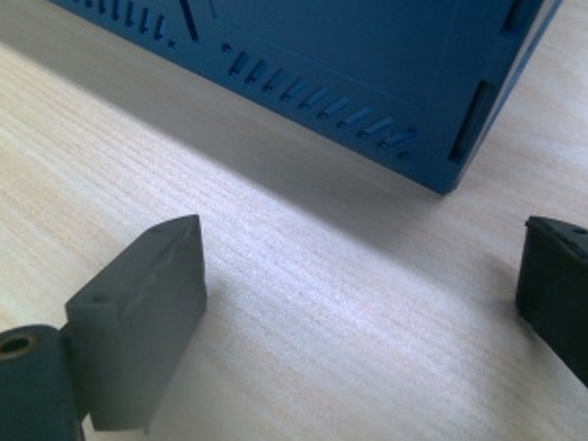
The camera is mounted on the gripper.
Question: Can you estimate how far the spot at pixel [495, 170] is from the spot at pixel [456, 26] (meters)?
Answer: Approximately 0.056 metres.

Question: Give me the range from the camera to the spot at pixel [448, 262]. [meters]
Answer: Maybe 0.106 metres.

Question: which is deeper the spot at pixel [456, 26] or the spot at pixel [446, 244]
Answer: The farther one is the spot at pixel [446, 244].

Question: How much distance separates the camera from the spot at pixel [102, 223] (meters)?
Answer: About 0.118 metres.

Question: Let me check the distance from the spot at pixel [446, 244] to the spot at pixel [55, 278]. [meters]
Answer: Just about 0.100 metres.

